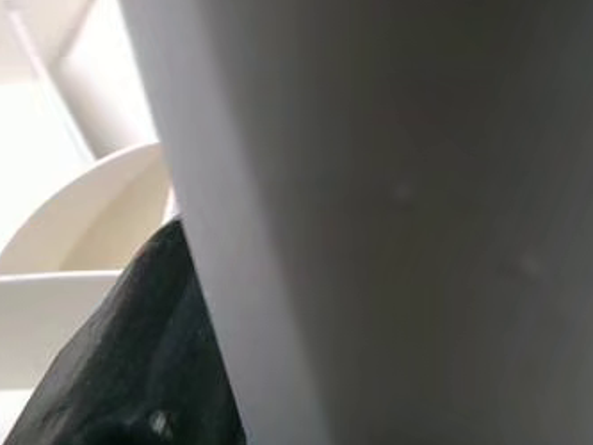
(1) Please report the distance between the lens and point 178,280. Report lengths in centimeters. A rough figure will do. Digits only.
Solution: 7
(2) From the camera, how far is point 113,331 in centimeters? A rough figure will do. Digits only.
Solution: 7
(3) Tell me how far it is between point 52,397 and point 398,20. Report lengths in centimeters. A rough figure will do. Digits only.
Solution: 4
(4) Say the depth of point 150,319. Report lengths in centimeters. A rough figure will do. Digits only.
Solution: 7
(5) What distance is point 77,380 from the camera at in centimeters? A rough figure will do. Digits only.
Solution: 7
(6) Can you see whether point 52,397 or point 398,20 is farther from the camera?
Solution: point 52,397
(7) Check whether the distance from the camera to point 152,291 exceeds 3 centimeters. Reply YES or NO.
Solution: YES
